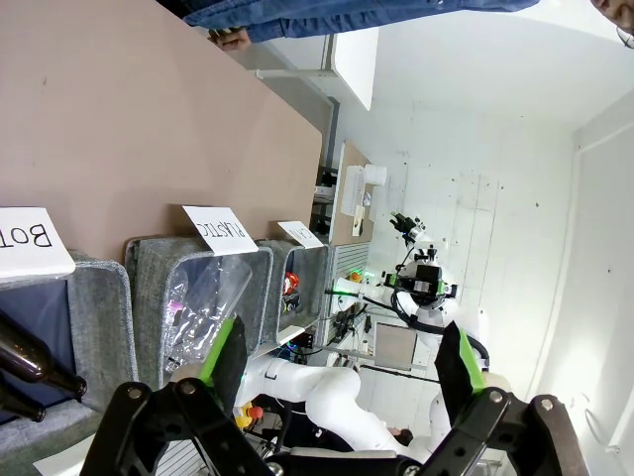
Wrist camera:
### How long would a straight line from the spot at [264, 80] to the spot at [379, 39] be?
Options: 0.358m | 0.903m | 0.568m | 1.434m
0.903m

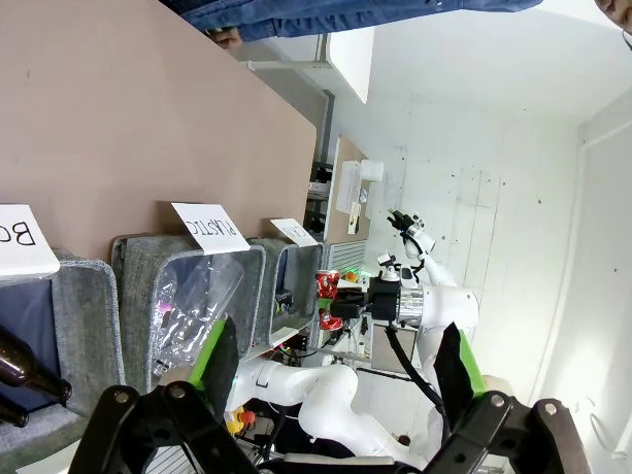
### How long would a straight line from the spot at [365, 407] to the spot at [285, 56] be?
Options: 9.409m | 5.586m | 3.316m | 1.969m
3.316m

